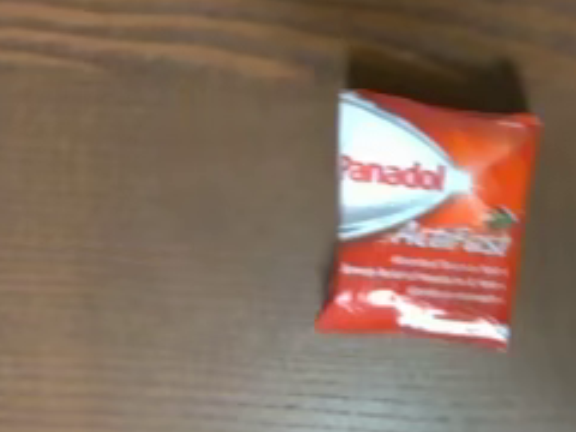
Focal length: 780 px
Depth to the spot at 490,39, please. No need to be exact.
0.30 meters

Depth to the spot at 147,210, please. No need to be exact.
0.32 meters

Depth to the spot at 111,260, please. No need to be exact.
0.33 meters

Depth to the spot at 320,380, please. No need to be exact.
0.31 meters

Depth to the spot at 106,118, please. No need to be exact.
0.32 meters

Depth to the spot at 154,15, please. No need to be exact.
0.32 meters

